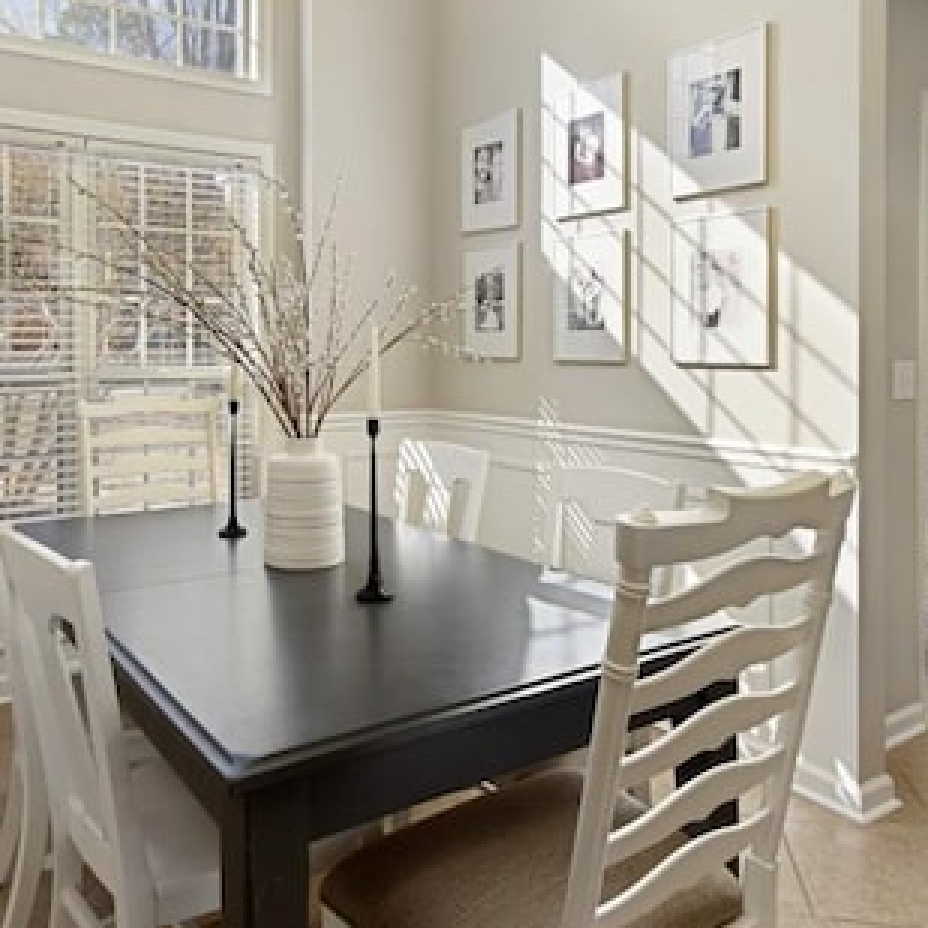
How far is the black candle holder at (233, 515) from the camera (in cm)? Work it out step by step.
Edge pixels: (239, 398), (230, 540)
Actual size ~ 37.8 cm
Size in the image = sqrt((239 - 230)**2 + (540 - 398)**2) = 142 px
Focal length ~ 890 px
Distance = focal length * actual size / size in the image = 890 * 37.8 / 142 = 236.9 cm
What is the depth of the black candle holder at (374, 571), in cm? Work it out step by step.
Edge pixels: (374, 417), (374, 605)
Actual size ~ 37.5 cm
Size in the image = 605 - 417 = 188 px
Distance = focal length * actual size / size in the image = 890 * 37.5 / 188 = 177.5 cm
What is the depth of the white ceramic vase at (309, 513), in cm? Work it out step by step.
Edge pixels: (302, 440), (302, 572)
Actual size ~ 29.7 cm
Size in the image = 572 - 440 = 132 px
Distance = focal length * actual size / size in the image = 890 * 29.7 / 132 = 200.2 cm
